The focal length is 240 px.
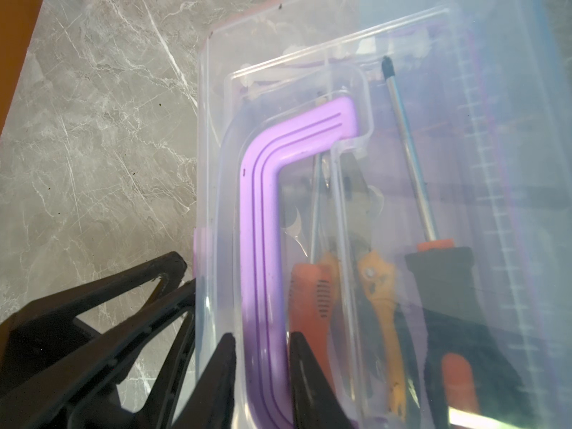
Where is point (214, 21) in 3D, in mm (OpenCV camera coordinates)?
(-90, -225, 287)

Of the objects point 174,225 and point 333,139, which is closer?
point 333,139

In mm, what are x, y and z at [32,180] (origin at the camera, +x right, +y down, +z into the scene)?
(-399, -50, 337)

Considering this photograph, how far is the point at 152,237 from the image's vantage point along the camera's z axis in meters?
0.26

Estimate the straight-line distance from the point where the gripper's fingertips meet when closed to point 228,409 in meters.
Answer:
0.02

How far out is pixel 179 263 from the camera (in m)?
0.15

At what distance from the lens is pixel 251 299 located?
99 mm

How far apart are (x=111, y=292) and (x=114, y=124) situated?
279mm

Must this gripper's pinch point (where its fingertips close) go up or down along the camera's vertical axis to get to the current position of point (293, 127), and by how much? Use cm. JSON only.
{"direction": "up", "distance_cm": 8.4}

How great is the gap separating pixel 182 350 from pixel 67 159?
1.210 feet

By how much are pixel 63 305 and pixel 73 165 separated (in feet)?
1.00

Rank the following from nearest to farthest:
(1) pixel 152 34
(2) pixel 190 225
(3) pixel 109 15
(2) pixel 190 225, (1) pixel 152 34, (3) pixel 109 15

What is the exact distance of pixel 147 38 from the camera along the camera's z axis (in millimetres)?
313

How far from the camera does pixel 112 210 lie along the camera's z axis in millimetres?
284

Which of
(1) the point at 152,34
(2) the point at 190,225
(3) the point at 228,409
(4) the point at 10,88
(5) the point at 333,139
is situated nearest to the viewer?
(3) the point at 228,409

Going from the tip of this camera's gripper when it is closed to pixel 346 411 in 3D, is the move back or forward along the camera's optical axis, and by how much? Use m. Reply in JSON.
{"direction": "forward", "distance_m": 0.065}

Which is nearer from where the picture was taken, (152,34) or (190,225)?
(190,225)

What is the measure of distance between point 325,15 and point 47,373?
0.32m

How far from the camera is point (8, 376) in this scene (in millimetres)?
85

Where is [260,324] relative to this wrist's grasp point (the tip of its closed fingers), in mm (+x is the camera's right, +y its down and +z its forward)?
(0, -7, 2)

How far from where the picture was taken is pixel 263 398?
91 millimetres

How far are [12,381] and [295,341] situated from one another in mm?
112

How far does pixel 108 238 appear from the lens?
27.9cm

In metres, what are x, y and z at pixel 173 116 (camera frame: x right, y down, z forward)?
(-0.139, -0.114, 0.281)

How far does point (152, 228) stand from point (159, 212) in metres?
0.02

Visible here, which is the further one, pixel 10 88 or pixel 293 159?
pixel 10 88

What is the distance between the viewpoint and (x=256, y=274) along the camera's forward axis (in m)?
0.10
